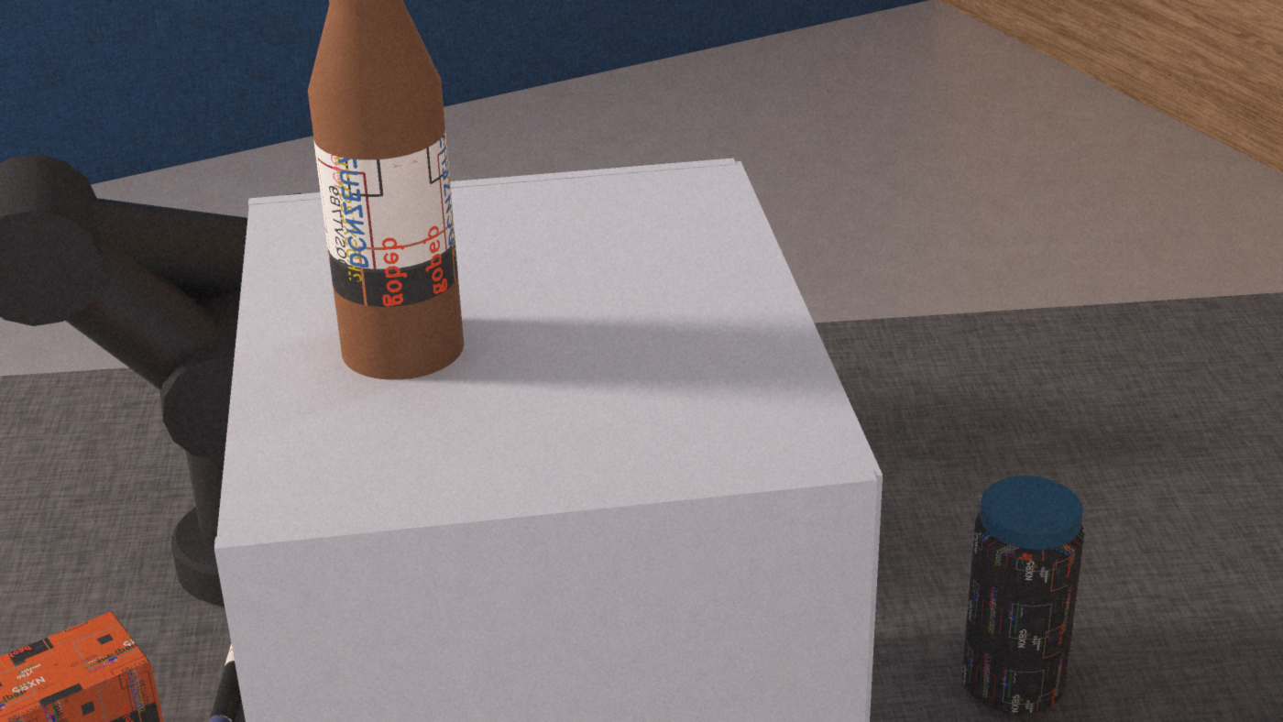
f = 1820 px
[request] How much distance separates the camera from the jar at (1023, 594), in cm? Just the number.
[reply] 113.3
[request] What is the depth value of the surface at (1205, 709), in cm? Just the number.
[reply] 119.0
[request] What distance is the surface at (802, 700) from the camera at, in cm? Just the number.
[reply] 84.5
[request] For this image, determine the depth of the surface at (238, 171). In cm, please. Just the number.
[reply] 404.9
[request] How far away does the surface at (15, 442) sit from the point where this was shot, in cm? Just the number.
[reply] 150.1
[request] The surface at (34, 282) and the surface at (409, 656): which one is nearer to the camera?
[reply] surface at (409, 656)
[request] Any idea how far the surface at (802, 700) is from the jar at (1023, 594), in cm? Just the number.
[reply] 33.1
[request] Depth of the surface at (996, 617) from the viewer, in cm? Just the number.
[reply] 115.1
